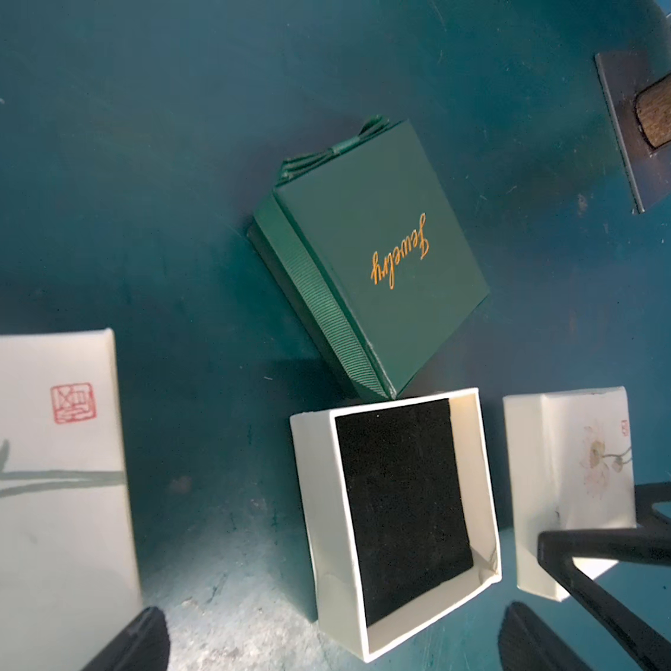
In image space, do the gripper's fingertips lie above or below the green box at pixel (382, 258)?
The gripper's fingertips appear below the green box at pixel (382, 258) in the frame.
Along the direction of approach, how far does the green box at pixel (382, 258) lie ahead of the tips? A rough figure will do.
10 centimeters more.
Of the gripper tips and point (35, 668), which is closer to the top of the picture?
The gripper tips are nearer the top of the picture than point (35, 668).
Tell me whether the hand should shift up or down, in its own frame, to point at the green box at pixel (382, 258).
Move up.
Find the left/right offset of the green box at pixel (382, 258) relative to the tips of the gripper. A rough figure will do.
2 centimeters right, roughly.
